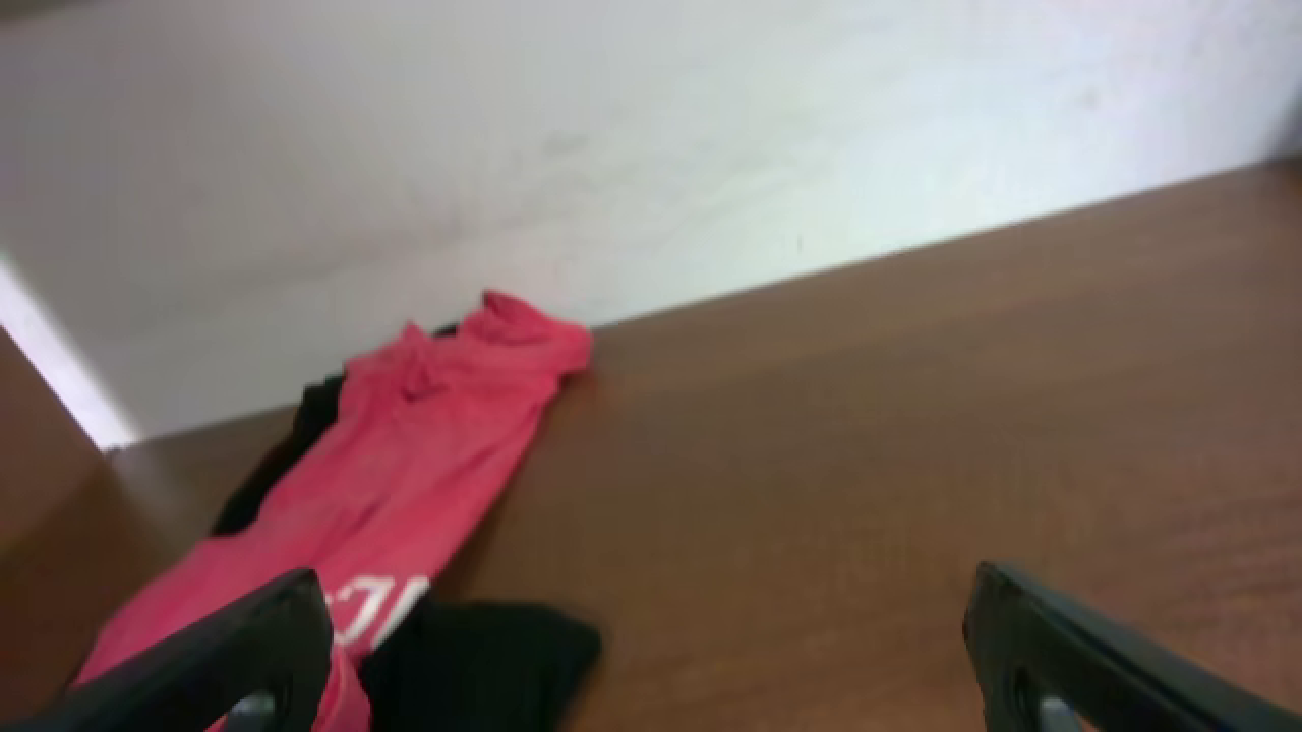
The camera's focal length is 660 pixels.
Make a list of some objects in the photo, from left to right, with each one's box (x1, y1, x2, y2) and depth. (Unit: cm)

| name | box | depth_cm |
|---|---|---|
| red shirt | [77, 293, 592, 730] | 49.8 |
| black cloth | [210, 323, 458, 537] | 57.2 |
| black cloth | [358, 598, 602, 732] | 29.7 |

